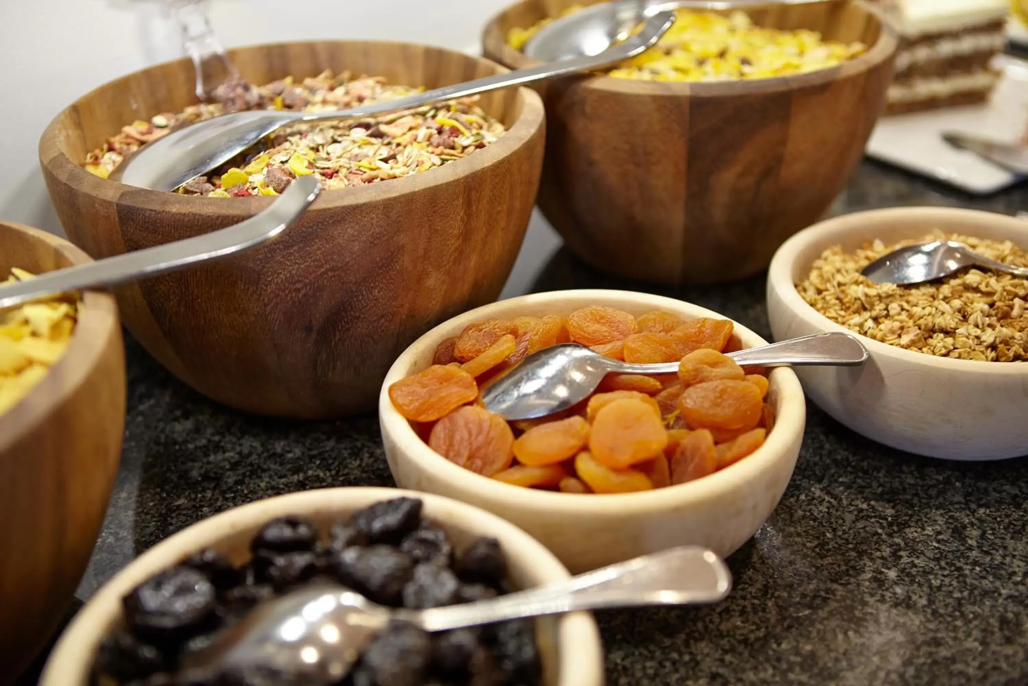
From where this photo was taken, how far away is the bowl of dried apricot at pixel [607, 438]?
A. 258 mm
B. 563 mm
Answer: B.
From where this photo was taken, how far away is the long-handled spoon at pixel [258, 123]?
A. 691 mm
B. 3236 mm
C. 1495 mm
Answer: A.
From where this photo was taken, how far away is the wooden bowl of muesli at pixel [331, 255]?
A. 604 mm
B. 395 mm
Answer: A.
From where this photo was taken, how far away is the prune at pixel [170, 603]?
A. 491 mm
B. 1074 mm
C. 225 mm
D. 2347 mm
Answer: A.
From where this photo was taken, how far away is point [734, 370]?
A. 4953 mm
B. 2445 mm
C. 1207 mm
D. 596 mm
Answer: D.
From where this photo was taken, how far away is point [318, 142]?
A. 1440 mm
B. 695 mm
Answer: B.
